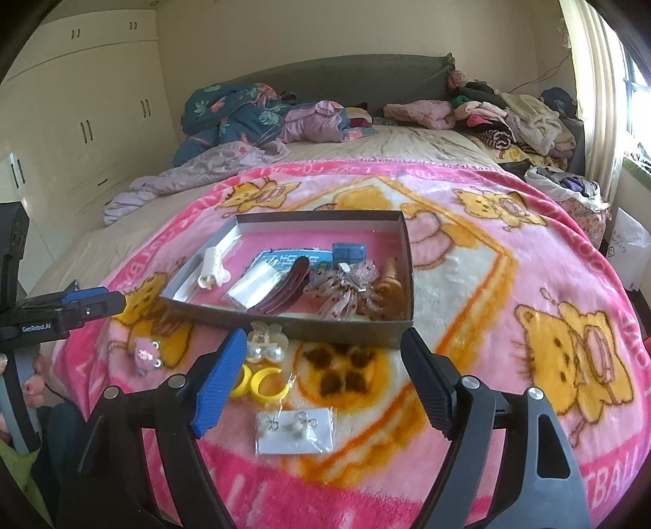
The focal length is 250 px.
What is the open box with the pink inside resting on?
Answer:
A pink patterned blanket
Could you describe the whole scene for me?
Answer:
A bedroom with white cupboards on the left and a curtained window on the right holds a large bed with a grey headboard. Clothes and bedding are piled on the far side of the bed, and a pink blanket with cartoon animals covers the near side. An open box of small accessories sits on the blanket, with a black and blue gripper reaching in from the bottom of the view.
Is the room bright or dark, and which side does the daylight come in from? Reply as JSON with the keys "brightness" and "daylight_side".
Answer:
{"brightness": "bright", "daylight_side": "right"}
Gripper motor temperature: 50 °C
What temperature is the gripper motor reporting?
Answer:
The gripper motor is reporting 50 °C.
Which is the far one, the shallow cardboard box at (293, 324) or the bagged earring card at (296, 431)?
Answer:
shallow cardboard box
